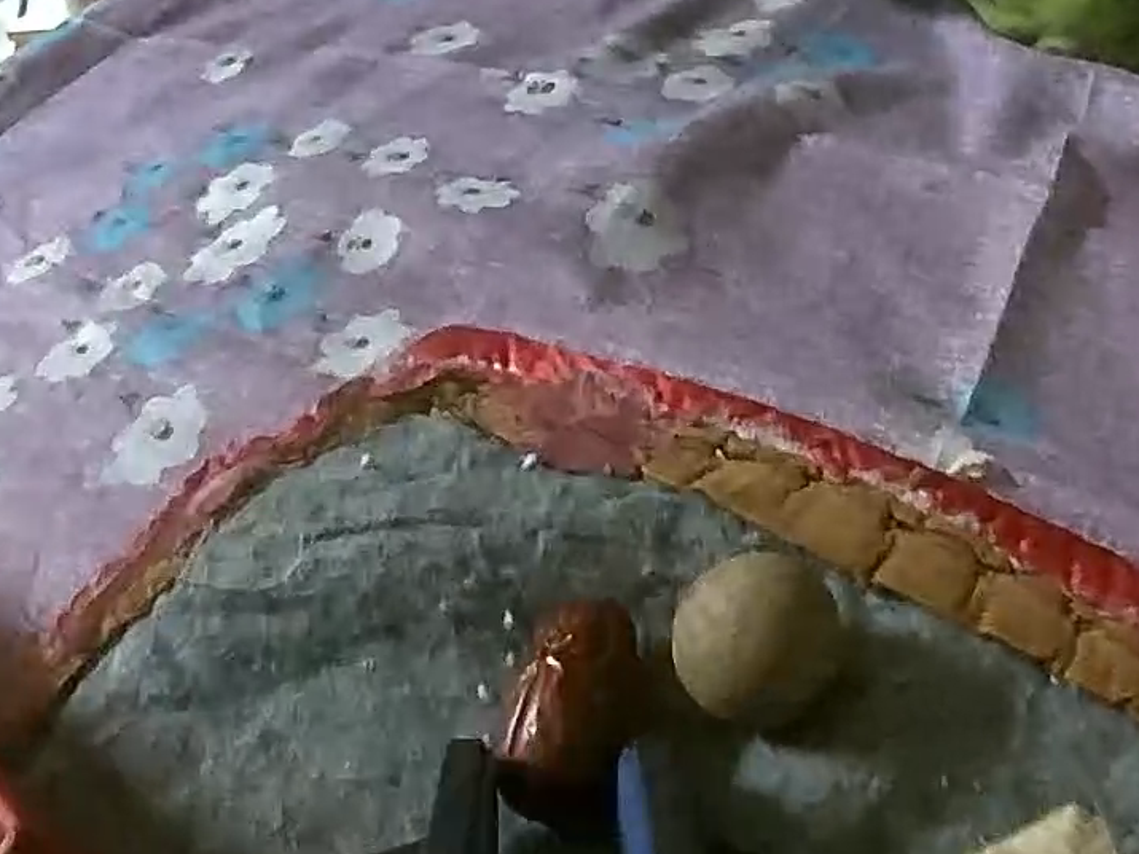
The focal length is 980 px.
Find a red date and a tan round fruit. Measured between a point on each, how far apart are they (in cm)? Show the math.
Red date: pixel (569, 709), depth ≈ 12.2 cm
Tan round fruit: pixel (755, 638), depth ≈ 11.8 cm
Gap across the image ≈ 2.5 cm
Depth gap = 12.2 − 11.8 = 0.4 cm
Straight-line distance = √(gap across the image² + depth gap²) = √(2.5² + 0.4²) = 2.5 cm
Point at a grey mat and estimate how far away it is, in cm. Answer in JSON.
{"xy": [290, 685], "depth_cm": 14.3}
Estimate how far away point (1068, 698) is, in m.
0.120
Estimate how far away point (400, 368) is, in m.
0.178
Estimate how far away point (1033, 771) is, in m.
0.117
